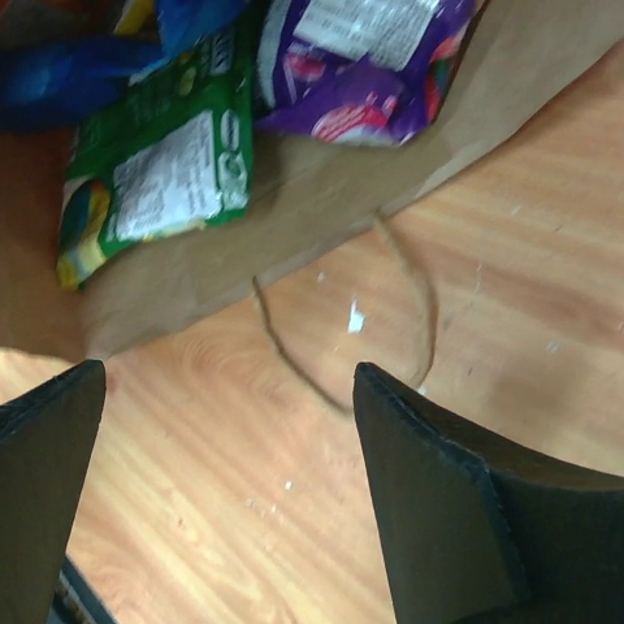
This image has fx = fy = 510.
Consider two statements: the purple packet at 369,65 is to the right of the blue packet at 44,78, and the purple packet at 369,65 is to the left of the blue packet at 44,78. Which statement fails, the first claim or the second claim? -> the second claim
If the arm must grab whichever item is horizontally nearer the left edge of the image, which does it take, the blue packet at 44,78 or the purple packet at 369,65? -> the blue packet
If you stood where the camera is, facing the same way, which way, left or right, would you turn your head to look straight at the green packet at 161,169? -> left
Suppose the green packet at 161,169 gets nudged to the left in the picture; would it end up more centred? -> no
